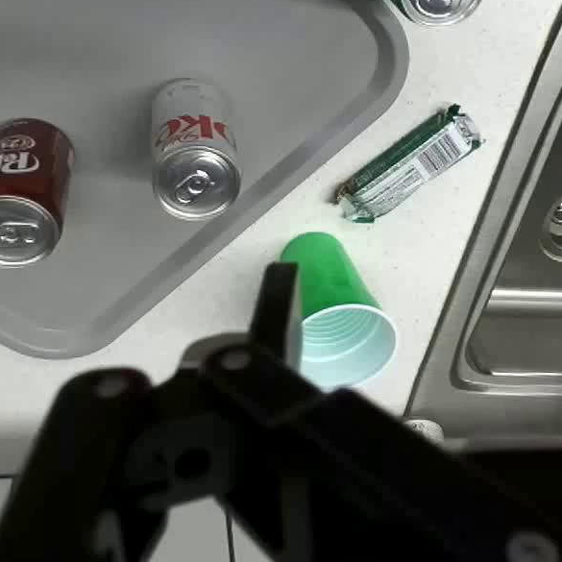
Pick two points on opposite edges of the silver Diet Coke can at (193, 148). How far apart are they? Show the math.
Actual span ≈ 5.1 cm
Opposite edges: (152, 150), (235, 147)
Apparent span = √((235 - 152)² + (150 - 147)²) = 83 px
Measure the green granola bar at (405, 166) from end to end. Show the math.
Actual span ≈ 13.2 cm
Opposite edges: (343, 211), (471, 120)
Apparent span = √((471 - 343)² + (211 - 120)²) = 157 px
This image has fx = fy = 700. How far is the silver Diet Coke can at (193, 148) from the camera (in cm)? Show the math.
Distance from the camera = focal length · actual span / apparent span = 700 · 5.1 / 83 = 43.0 cm
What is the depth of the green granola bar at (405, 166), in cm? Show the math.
Distance from the camera = focal length · actual span / apparent span = 700 · 13.2 / 157 = 58.9 cm
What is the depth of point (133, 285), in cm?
59.8
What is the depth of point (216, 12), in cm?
48.9
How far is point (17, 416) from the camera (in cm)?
65.0
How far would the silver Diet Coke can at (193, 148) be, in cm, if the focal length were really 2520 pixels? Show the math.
Distance from the camera = focal length · actual span / apparent span = 2520 · 5.1 / 83 = 154.8 cm
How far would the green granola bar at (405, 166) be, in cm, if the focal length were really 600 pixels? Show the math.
Distance from the camera = focal length · actual span / apparent span = 600 · 13.2 / 157 = 50.4 cm
